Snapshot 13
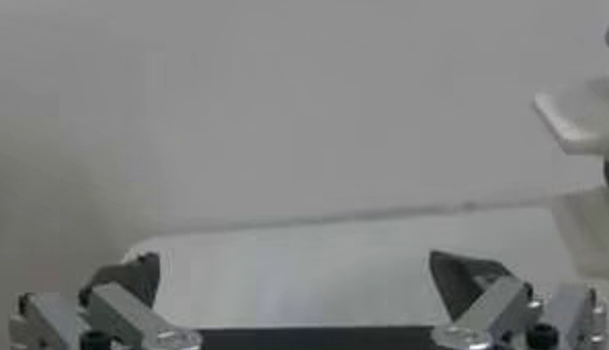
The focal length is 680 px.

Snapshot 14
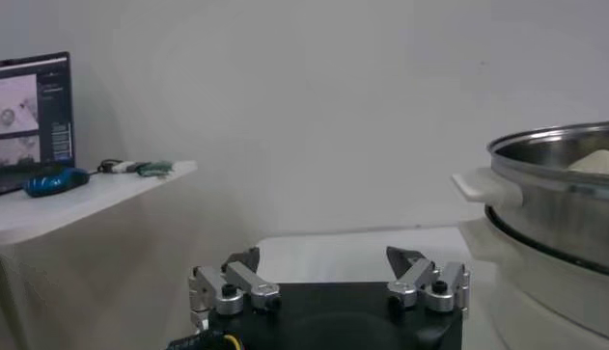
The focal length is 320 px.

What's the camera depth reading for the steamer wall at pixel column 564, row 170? 23.1 centimetres
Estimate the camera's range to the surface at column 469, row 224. 35.8 centimetres
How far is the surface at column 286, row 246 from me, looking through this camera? 67.9 centimetres
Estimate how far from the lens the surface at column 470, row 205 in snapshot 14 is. 65.8 centimetres
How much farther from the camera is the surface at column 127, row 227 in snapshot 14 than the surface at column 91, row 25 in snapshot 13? 14.7 centimetres
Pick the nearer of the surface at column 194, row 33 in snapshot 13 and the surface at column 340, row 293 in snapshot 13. the surface at column 340, row 293 in snapshot 13
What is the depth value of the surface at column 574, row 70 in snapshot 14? 56.8 centimetres
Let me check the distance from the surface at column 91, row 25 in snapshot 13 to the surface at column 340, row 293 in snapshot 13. 36.7 centimetres
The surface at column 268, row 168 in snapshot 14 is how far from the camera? 71.6 centimetres
